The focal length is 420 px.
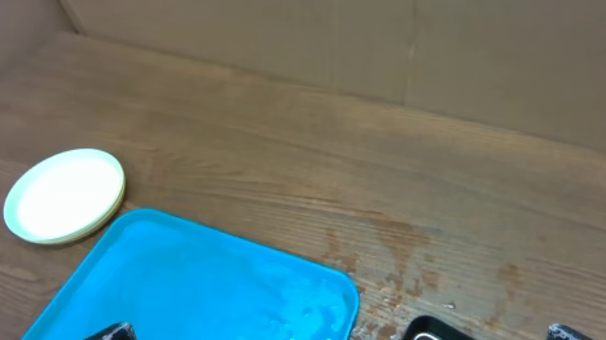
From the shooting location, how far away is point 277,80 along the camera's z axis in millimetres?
907

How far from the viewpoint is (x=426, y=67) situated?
2.434ft

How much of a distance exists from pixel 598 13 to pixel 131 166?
0.786m

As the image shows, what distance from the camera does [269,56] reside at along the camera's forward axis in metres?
0.886

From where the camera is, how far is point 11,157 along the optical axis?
2.741 feet

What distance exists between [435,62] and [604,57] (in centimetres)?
25.3

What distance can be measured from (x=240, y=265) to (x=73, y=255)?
268 mm

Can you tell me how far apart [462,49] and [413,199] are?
0.262m

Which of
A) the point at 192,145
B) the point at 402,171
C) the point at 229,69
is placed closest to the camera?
the point at 402,171

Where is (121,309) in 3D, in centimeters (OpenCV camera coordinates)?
(-25.7, 19.9, 60.7)

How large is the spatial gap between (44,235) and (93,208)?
0.260 feet

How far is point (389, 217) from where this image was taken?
2.160 feet

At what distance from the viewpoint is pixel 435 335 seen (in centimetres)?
52.7

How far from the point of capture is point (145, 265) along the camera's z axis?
648 mm

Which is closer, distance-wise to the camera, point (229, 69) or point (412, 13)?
point (412, 13)

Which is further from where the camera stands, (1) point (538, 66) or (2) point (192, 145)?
(2) point (192, 145)

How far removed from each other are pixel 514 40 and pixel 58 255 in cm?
78.6

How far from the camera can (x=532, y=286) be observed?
559 millimetres

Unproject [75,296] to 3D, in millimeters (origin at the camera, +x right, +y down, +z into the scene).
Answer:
(-329, 185, 627)

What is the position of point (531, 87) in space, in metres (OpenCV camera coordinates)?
(0.381, -0.139, 0.676)

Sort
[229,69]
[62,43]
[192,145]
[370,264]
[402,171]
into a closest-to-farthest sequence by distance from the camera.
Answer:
[370,264] → [402,171] → [192,145] → [229,69] → [62,43]

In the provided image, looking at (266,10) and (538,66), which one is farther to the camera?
(266,10)

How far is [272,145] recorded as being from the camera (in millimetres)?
786
